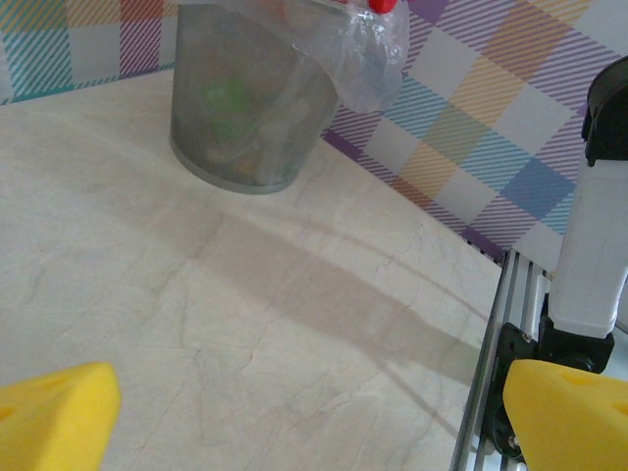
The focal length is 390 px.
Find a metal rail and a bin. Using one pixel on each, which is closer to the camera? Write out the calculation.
Metal rail: pixel (488, 371), depth ≈ 51.4 cm
Bin: pixel (245, 108), depth ≈ 46.5 cm
Depths: 46.5 < 51.4
Closer to the camera: bin
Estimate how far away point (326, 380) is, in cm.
41.8
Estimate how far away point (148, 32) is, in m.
0.658
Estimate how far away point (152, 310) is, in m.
0.396
